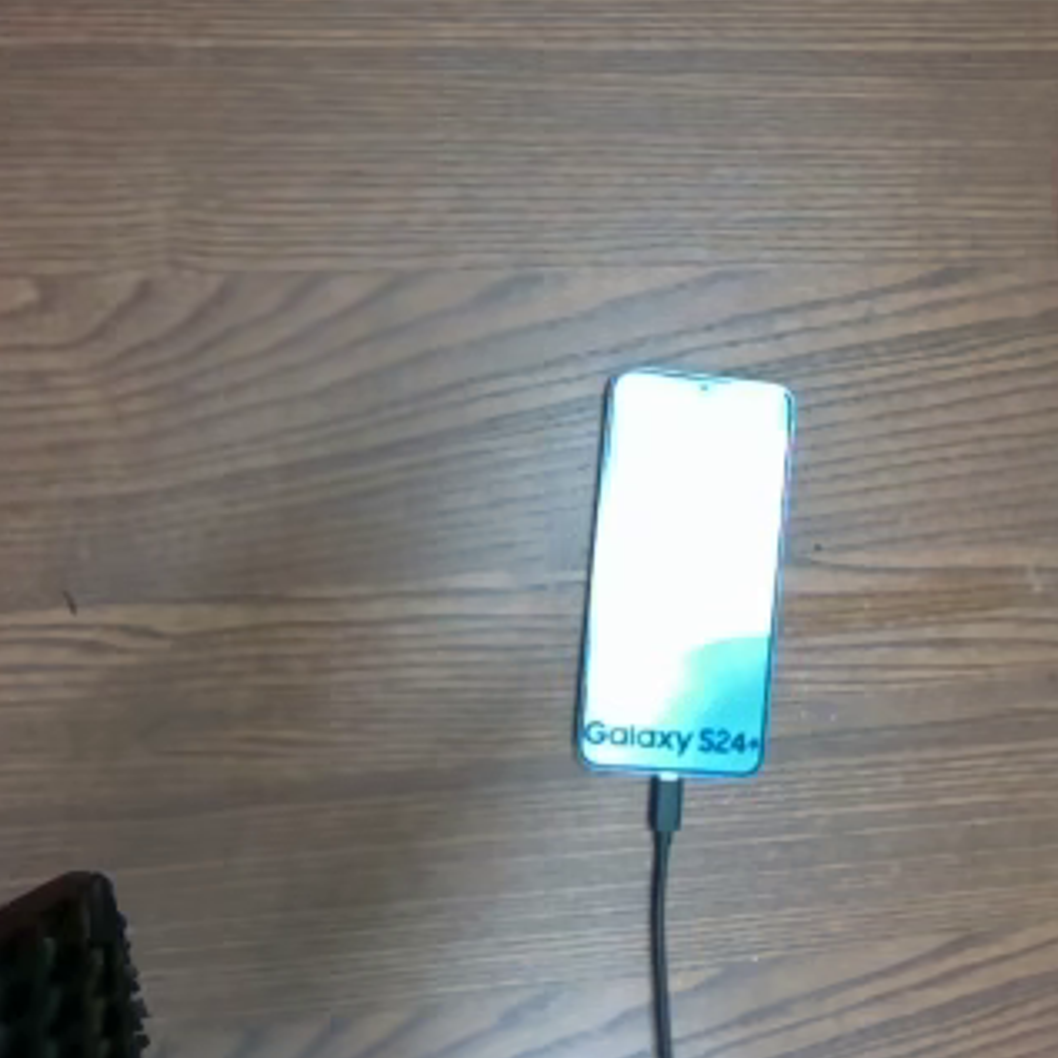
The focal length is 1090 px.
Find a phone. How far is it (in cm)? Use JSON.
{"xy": [699, 428], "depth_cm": 43.5}
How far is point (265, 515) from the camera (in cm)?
41.2
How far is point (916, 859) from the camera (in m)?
0.454
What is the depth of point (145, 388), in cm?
40.6
